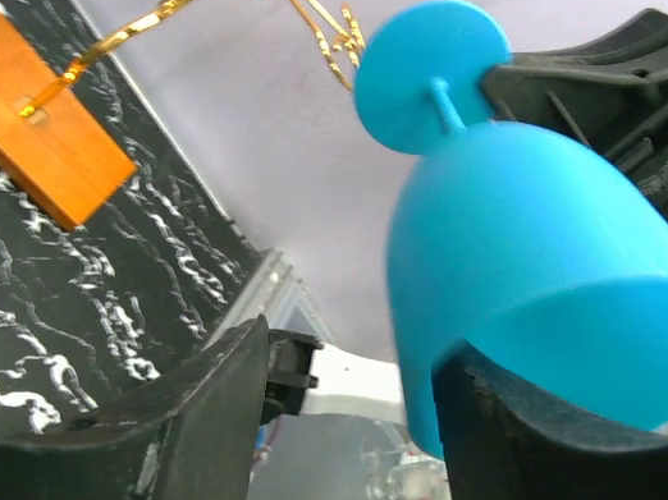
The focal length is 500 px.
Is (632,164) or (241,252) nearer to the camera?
(632,164)

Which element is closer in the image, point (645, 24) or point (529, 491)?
point (529, 491)

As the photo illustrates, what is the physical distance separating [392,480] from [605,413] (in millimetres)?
782

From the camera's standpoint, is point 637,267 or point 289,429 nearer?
point 637,267

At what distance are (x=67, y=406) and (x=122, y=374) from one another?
0.065 m

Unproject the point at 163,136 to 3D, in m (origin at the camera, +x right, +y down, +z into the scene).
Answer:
(-0.227, -0.151, 0.683)

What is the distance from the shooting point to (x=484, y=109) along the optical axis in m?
0.244

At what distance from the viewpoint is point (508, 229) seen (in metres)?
0.103

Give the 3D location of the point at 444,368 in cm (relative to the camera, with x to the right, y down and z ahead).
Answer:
(2.7, 2.9, 11.9)

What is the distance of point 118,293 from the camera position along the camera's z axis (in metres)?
0.533

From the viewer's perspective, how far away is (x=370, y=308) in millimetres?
835

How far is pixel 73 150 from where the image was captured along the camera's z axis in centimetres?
52.3

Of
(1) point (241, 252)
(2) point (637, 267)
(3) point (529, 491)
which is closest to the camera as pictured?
(3) point (529, 491)

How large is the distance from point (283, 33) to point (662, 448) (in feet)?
2.149

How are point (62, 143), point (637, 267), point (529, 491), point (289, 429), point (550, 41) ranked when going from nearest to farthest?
point (529, 491) → point (637, 267) → point (62, 143) → point (550, 41) → point (289, 429)

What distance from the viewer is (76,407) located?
0.450 metres

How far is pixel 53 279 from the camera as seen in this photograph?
477 millimetres

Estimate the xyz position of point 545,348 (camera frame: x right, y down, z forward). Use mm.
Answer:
(58, 27, 134)

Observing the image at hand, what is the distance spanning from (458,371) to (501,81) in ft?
0.543

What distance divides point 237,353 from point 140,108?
62.7cm

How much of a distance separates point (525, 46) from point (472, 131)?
19.69 inches

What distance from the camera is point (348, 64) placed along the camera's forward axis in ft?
2.059

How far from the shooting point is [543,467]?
0.061 m
